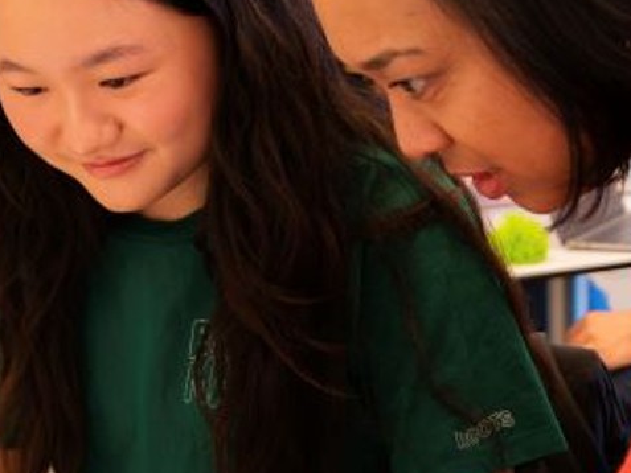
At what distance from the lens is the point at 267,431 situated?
127 centimetres

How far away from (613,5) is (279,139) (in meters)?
0.50

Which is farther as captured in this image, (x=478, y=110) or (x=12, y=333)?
(x=12, y=333)

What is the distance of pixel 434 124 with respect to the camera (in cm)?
92

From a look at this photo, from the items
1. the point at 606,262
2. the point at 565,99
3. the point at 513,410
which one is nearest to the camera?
the point at 565,99

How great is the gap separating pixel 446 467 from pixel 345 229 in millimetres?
213

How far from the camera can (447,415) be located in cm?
124

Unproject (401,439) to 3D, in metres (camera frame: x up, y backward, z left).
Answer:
(-0.17, -1.26, -0.07)

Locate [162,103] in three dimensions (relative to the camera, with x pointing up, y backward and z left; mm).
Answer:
(105, -1207, 121)

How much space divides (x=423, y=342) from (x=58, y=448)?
1.22 feet

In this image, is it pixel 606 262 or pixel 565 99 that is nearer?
pixel 565 99

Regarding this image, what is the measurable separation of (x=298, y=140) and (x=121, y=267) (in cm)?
24

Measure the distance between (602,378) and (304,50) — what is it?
46cm

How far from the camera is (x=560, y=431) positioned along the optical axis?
48.8 inches

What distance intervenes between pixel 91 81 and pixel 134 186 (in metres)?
0.10

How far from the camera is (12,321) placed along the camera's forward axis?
1419 millimetres

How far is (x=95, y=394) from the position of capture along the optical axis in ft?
4.64

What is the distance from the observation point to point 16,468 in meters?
1.48

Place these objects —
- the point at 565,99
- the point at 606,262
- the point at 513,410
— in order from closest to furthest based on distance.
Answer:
the point at 565,99 → the point at 513,410 → the point at 606,262

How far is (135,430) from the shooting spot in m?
1.38

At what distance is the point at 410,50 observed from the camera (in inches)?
34.4

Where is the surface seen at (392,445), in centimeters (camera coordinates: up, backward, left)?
(-17, -127, -6)

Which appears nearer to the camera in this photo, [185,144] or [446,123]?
[446,123]
